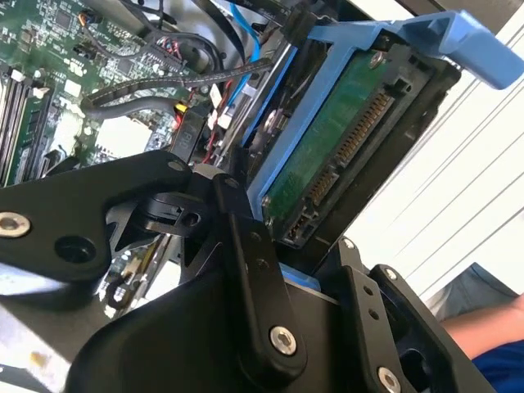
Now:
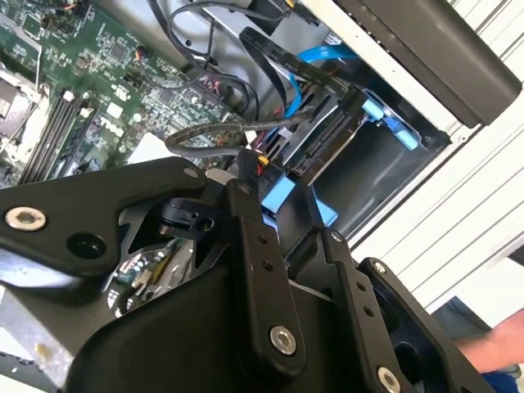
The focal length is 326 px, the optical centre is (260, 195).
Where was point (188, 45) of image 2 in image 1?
[141, 3]
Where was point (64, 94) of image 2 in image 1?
[12, 74]
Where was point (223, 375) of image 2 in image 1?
on the gripper
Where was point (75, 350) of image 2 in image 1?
on the gripper
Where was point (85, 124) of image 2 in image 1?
[43, 107]
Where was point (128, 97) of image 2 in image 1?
[84, 71]
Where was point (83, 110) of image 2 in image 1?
[35, 90]
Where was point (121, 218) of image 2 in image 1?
on the gripper
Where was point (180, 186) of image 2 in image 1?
on the gripper
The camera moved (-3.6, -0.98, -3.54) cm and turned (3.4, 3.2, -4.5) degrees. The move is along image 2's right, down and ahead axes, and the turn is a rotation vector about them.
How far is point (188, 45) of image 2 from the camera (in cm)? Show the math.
In image 1: (141, 3)
Lens distortion: small
With the camera's turn undone = (141, 3) rotated by (-3.4, -3.2, 4.5) degrees = (139, 15)
Disparity in x = 139 - 188 = -49 px
Pixels from centre = 139 - 260 = -121 px
Depth = (focal length * move right - pixels from centre * move ahead) / disparity = (326 * (-3.6) - (-121) * (-3.54)) / (-49) = (-1173.6 - 428.34) / (-49) = -1601.94 / (-49) = 32.7 cm
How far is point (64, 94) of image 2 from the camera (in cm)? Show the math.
In image 1: (12, 74)
Lens distortion: small
With the camera's turn undone = (12, 74) rotated by (-3.4, -3.2, 4.5) degrees = (-2, 71)
Disparity in x = -2 - 64 = -66 px
Pixels from centre = -2 - 260 = -262 px
Depth = (focal length * move right - pixels from centre * move ahead) / disparity = (326 * (-3.6) - (-262) * (-3.54)) / (-66) = (-1173.6 - 927.48) / (-66) = -2101.08 / (-66) = 31.8 cm
